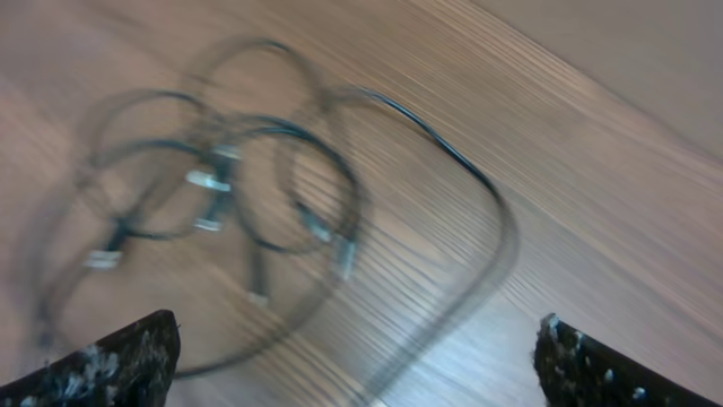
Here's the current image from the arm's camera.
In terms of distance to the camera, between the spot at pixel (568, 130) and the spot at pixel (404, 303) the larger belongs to the spot at pixel (568, 130).
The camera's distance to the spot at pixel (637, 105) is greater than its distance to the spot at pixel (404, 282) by 7.1 cm.
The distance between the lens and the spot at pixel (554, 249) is 32.3 cm.
